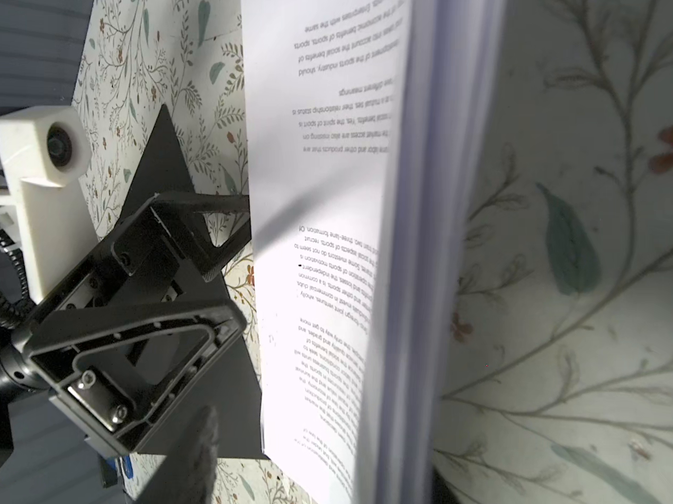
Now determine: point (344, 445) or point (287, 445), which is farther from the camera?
point (287, 445)

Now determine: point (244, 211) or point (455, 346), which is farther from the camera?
point (244, 211)

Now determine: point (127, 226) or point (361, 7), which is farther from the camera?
point (127, 226)

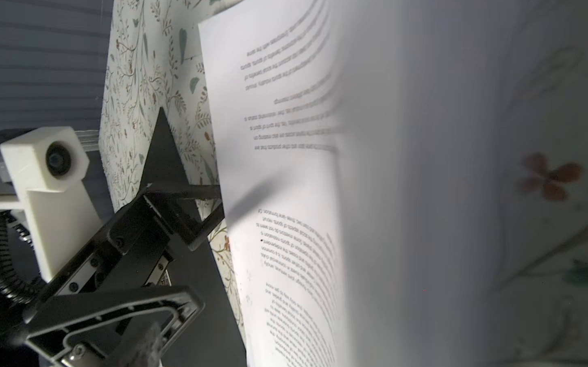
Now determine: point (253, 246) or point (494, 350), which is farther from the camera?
point (253, 246)

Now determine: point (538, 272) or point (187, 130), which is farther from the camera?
point (187, 130)

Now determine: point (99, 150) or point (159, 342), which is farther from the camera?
point (99, 150)

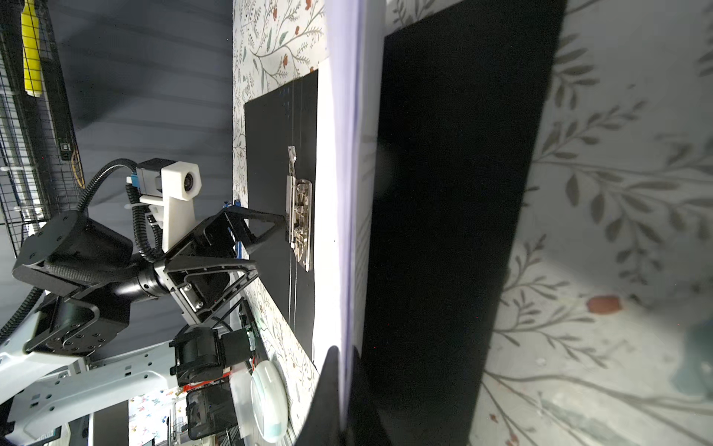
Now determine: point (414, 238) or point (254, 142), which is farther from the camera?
point (254, 142)

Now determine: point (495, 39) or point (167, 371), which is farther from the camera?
point (167, 371)

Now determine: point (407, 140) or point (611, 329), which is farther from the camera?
point (407, 140)

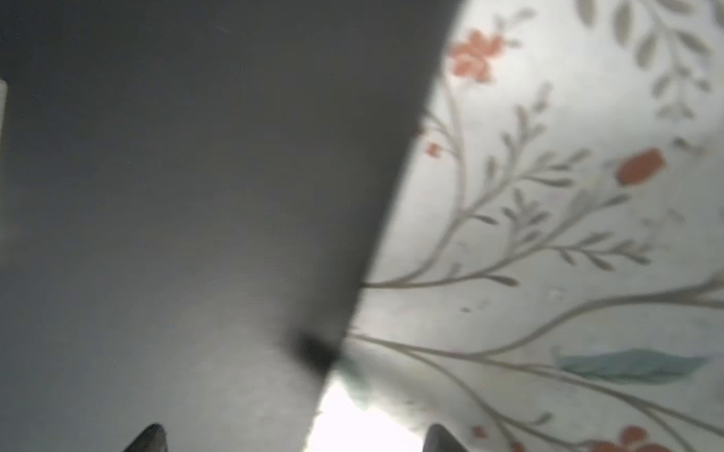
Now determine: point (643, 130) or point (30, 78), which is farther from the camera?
point (30, 78)

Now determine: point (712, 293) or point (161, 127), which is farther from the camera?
point (161, 127)

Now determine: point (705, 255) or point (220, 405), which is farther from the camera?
point (220, 405)

